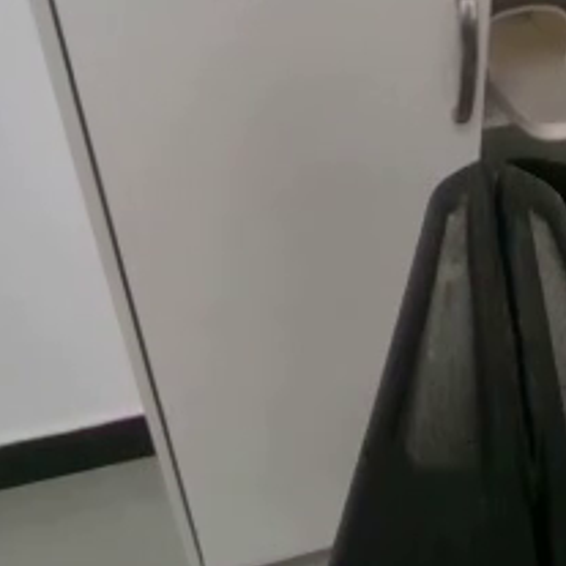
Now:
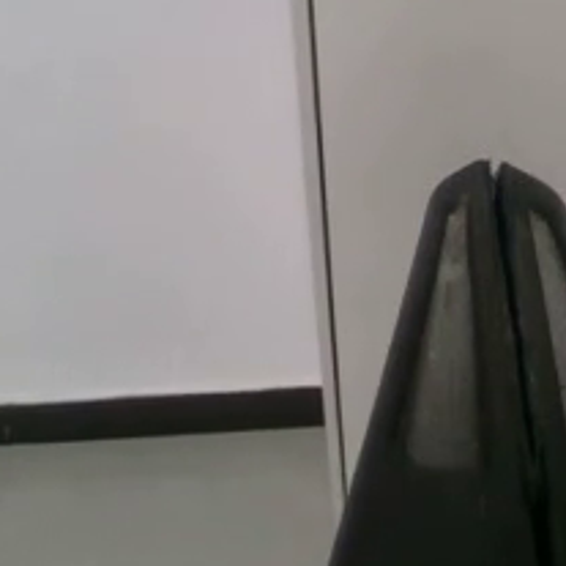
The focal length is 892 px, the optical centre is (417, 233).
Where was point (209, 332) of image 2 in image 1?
[34, 373]
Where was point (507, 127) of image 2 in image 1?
[280, 128]
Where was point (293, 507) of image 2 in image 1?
[150, 537]
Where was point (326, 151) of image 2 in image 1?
[101, 168]
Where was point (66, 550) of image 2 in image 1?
out of view
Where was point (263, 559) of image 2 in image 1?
out of view
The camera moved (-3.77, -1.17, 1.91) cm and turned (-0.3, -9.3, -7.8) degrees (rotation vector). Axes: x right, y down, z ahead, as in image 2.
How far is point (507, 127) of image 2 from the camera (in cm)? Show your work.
Same point in image 1: (280, 128)
Lens distortion: small
With the camera's turn undone = (280, 128) rotated by (0.3, 9.3, 7.8) degrees = (441, 117)
Parallax in x = 441 - 507 = -66 px
Pixels from centre = 441 - 417 = 24 px
Depth = (focal length × move right - pixels from centre × move ahead) / parallax = (892 × (-3.77) - 24 × 1.91) / (-66) = (-3362.84 - 45.84) / (-66) = -3408.68 / (-66) = 51.6 cm
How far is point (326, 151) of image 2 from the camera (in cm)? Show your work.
Same point in image 1: (101, 168)
Lens distortion: small
With the camera's turn undone = (101, 168) rotated by (0.3, 9.3, 7.8) degrees = (267, 135)
Parallax in x = 267 - 326 = -59 px
Pixels from centre = 267 - 417 = -150 px
Depth = (focal length × move right - pixels from centre × move ahead) / parallax = (892 × (-3.77) - (-150) × 1.91) / (-59) = (-3362.84 - (-286.5)) / (-59) = -3076.34 / (-59) = 52.1 cm
